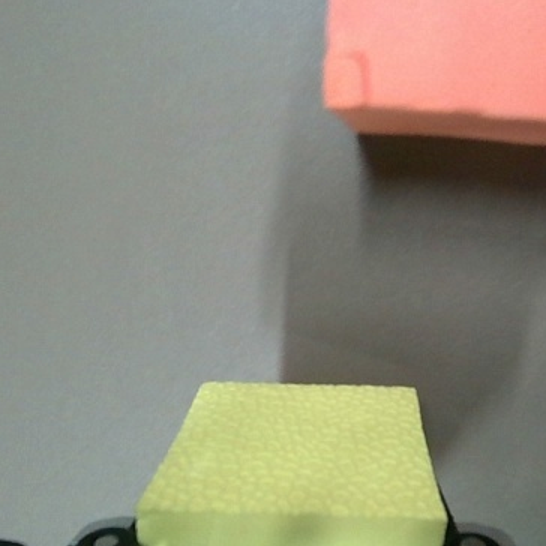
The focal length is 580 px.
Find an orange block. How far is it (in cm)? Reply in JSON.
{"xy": [471, 30], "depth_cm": 12.6}
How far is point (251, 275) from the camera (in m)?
0.204
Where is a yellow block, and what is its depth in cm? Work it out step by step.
Pixel: (291, 515)
Endpoints: (137, 512), (444, 512)
Span in the image = 444 − 137 = 307 px
Real span ≈ 6.0 cm
Depth = focal length × real span / span in the image = 580 × 6.0 / 307 = 11.3 cm
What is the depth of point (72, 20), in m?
0.197
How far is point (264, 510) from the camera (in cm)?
11.1
